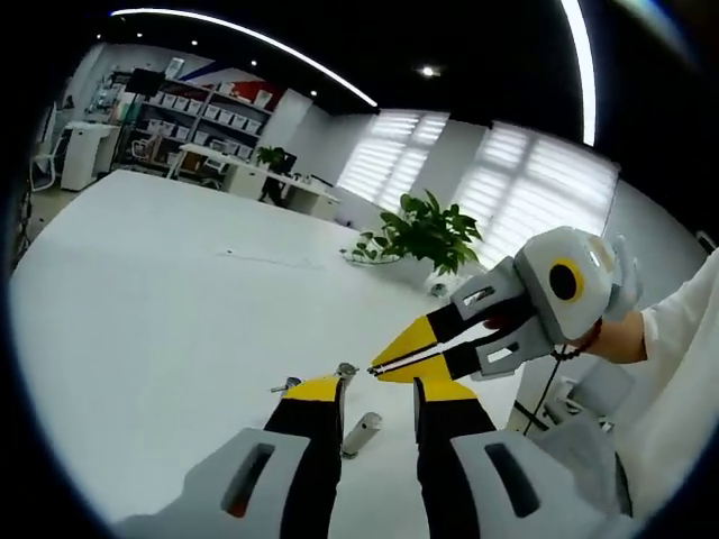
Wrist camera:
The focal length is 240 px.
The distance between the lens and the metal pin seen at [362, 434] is 0.6 feet.
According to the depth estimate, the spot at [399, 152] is 11.1 feet from the camera.
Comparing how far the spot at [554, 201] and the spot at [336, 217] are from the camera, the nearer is the spot at [554, 201].
